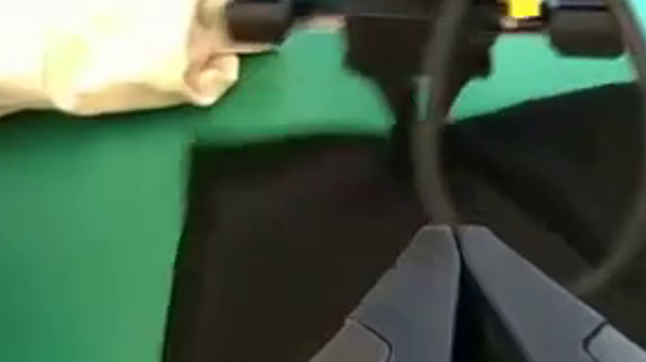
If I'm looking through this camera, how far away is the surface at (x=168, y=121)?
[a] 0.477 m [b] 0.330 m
a

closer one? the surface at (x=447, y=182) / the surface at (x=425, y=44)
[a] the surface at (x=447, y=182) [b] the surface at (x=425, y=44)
b

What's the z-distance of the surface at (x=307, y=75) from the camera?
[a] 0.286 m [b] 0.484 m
b

